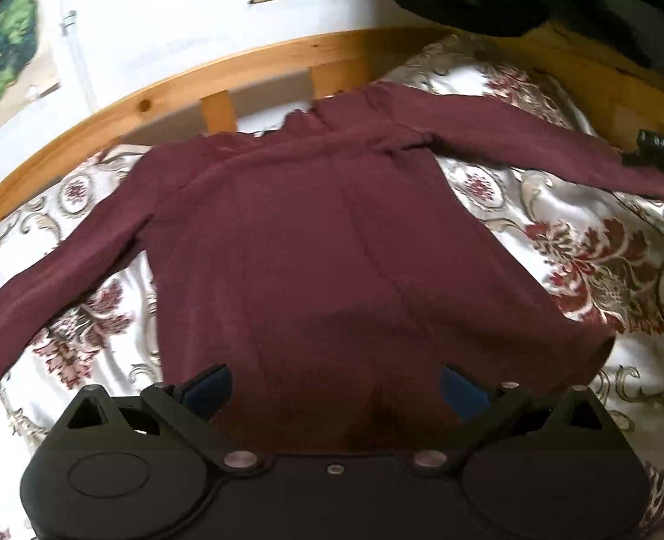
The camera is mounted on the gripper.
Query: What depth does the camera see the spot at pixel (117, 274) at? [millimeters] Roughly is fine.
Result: 329
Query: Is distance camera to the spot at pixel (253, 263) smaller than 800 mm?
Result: yep
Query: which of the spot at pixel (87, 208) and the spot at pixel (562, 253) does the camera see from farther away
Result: spot at pixel (87, 208)
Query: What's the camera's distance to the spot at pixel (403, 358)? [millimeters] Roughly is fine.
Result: 240
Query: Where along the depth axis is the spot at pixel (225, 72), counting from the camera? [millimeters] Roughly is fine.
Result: 424
